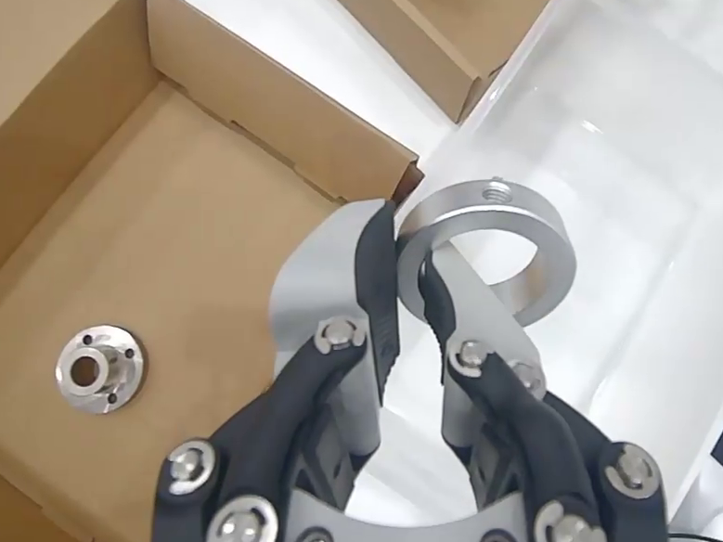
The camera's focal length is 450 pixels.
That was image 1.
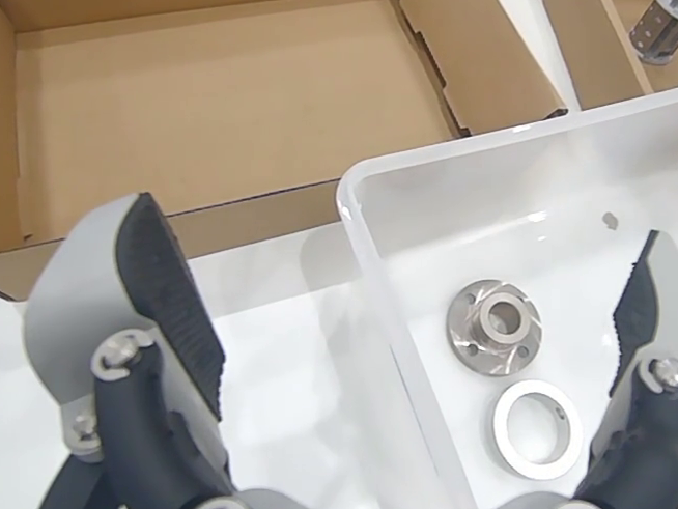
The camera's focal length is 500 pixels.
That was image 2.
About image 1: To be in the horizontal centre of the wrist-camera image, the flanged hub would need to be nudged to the right.
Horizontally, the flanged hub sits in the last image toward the right.
